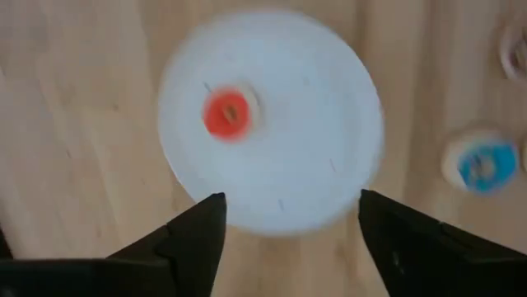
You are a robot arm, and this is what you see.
- In the picture, do the jaws of the gripper sit to the left or to the right of the tiny red donut at pixel (226,114)?
= right
- If the goal is clearance from the white plate at pixel (313,148), is the correct sideways move for the gripper right or left?
= left
